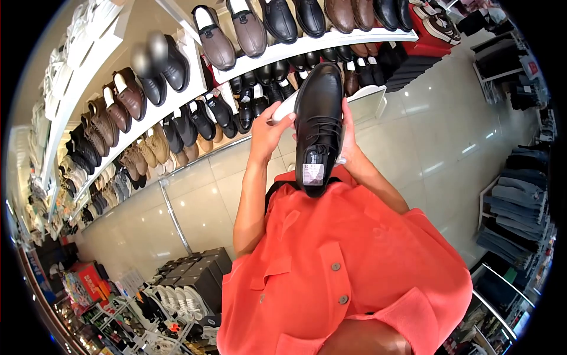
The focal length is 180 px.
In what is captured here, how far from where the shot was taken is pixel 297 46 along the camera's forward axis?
1.647 ft

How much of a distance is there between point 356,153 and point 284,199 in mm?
195

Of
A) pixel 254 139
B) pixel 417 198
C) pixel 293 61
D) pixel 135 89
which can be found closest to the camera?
pixel 254 139

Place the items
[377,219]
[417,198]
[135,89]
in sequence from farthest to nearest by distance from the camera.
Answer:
[417,198] > [135,89] > [377,219]

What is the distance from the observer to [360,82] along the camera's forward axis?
3.271 feet

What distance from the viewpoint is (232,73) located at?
52.7 centimetres

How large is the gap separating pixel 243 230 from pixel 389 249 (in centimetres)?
28.8

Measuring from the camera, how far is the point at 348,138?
0.359 m

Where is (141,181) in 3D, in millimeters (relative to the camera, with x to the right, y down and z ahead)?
(-1253, -7, 1216)

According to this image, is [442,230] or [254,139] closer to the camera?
[254,139]

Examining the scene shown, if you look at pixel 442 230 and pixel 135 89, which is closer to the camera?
pixel 135 89

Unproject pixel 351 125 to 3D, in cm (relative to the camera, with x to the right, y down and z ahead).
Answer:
(13.7, -11.7, 34.4)

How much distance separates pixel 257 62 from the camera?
1.687 ft

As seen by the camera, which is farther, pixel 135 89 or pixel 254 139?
pixel 135 89

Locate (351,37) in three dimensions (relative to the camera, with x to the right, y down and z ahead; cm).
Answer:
(25.5, -55.3, 49.5)

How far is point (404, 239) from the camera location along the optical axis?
21.2 cm

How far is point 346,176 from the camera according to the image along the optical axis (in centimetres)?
47.2

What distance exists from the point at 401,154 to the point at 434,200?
1.918 ft

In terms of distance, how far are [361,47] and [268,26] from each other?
0.717m

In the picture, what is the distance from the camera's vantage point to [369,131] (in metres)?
1.312

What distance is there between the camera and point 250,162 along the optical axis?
35.9 cm

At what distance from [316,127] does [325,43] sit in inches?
17.86

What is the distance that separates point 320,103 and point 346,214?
0.710 ft
